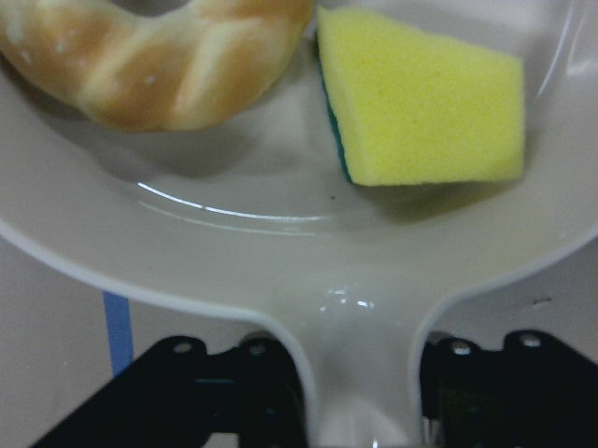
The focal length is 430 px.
pixel (525, 287) camera distance (millimeters) = 189
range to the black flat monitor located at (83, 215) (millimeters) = No black flat monitor visible
